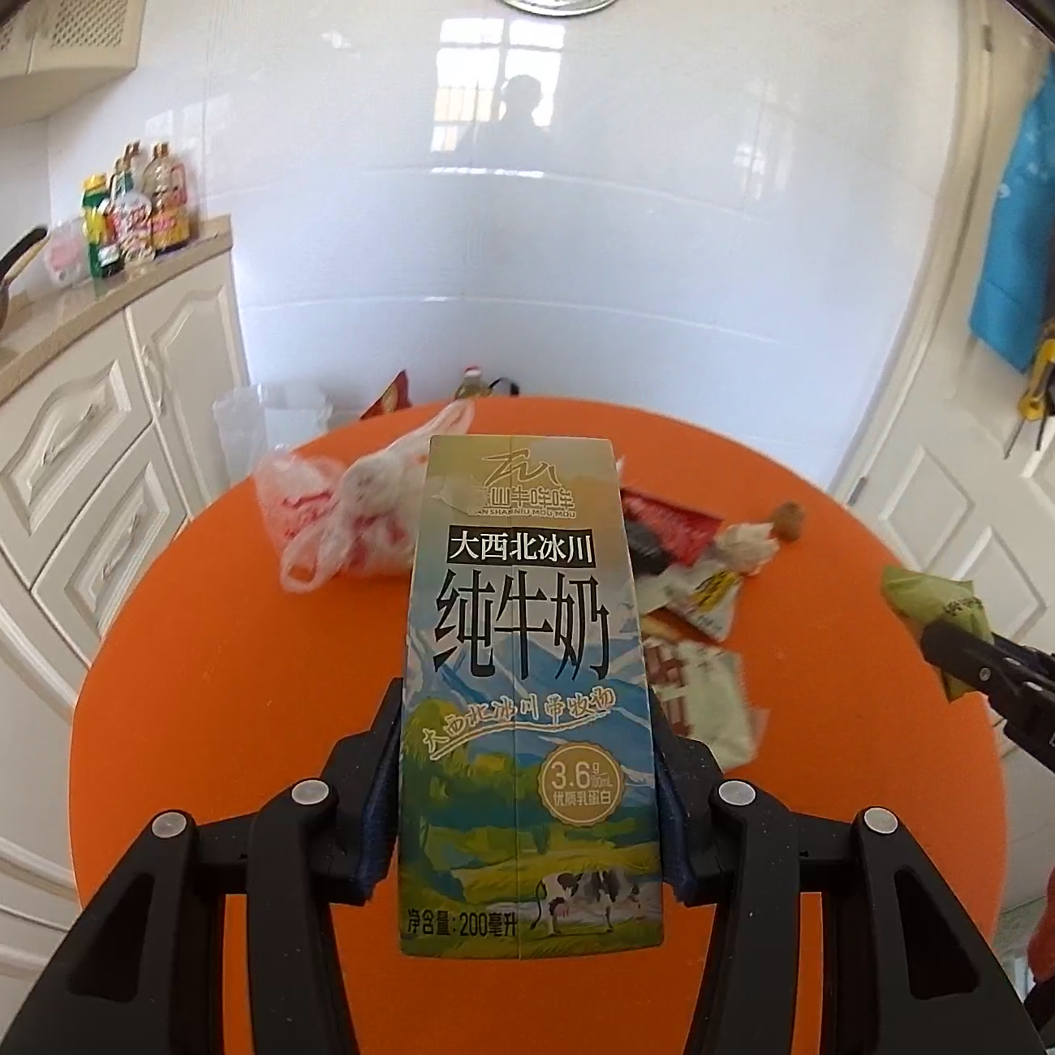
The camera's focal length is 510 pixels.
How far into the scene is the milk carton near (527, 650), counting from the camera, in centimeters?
Approximately 9.8 cm
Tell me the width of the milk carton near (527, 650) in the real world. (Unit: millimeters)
Approximately 47 mm
